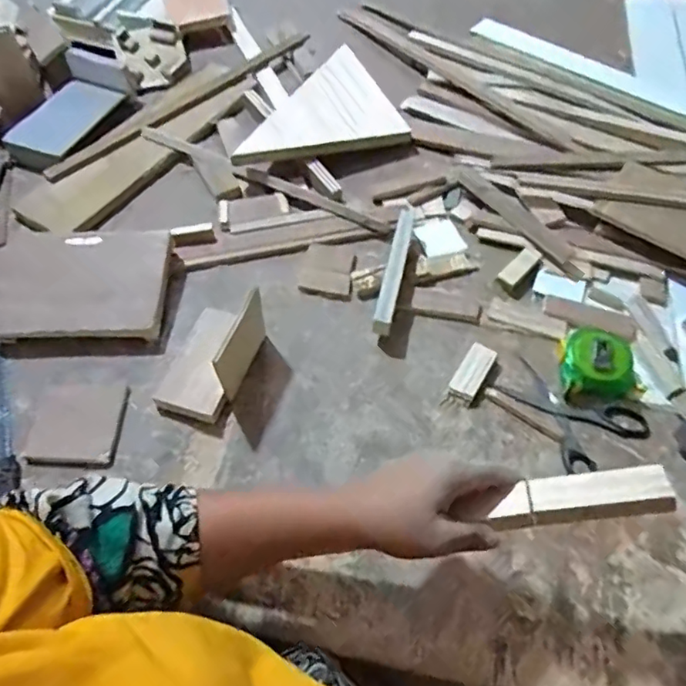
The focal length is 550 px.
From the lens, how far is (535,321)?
0.628 m

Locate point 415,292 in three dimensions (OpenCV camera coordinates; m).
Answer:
(0.083, -0.058, 0.636)

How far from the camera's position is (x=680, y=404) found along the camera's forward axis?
0.558 meters

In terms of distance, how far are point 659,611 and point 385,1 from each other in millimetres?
1074

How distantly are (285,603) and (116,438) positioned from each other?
0.232 m

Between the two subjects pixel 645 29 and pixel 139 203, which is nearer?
pixel 139 203

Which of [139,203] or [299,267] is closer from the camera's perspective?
[299,267]

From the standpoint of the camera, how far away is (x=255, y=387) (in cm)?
58.1

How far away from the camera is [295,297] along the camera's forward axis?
0.648m

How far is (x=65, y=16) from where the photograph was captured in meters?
0.926

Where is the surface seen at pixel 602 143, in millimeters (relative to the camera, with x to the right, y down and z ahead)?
(349, -268, 747)

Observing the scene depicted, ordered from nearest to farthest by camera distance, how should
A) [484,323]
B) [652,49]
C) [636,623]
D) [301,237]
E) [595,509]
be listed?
[595,509]
[636,623]
[484,323]
[301,237]
[652,49]

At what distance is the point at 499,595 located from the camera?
0.470m

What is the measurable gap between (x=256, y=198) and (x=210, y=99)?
21.5 cm

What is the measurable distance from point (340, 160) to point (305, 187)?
66 millimetres

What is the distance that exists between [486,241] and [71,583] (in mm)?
564

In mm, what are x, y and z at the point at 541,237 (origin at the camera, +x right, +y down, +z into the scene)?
(242, -128, 676)

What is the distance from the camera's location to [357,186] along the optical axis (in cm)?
73.7

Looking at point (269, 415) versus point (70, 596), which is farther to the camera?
point (269, 415)

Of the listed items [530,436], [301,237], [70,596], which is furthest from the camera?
[301,237]

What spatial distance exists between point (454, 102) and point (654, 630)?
705mm

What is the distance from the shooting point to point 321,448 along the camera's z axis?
0.543 metres

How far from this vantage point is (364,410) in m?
0.564
